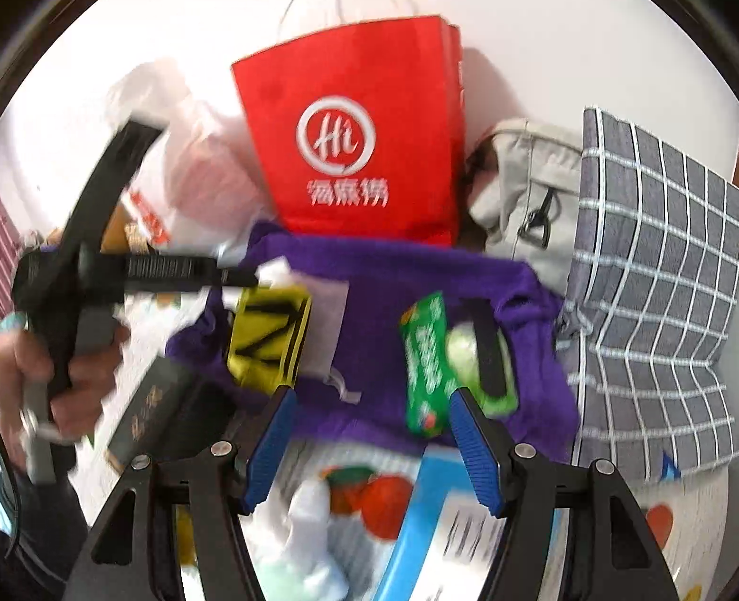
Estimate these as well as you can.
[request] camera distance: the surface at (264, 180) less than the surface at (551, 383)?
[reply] No.
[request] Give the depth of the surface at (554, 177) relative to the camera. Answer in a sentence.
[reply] The surface at (554, 177) is at a depth of 21 centimetres.
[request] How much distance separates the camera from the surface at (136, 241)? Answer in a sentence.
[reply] The camera is separated from the surface at (136, 241) by 65 centimetres.
